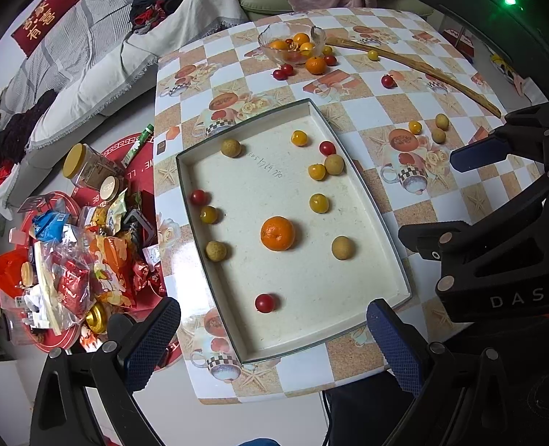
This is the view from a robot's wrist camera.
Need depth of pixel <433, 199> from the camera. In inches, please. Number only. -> 10.2
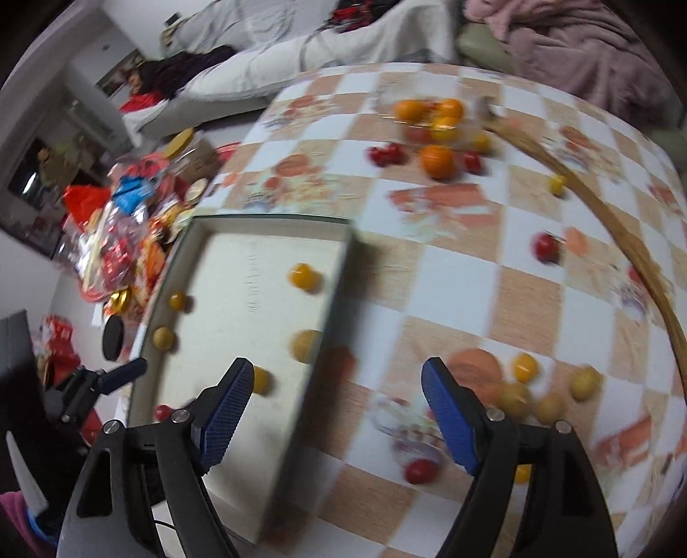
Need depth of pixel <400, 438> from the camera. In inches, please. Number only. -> 6.7
